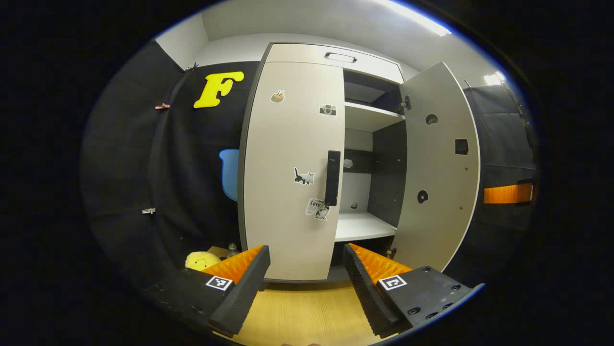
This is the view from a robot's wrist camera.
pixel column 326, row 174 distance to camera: 38.5 cm
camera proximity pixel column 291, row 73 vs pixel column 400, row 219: pixel column 291, row 73
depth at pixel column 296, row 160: 37.6 cm
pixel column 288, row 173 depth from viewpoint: 37.7 cm
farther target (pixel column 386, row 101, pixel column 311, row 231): pixel column 386, row 101
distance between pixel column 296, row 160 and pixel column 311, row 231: 22.3 cm
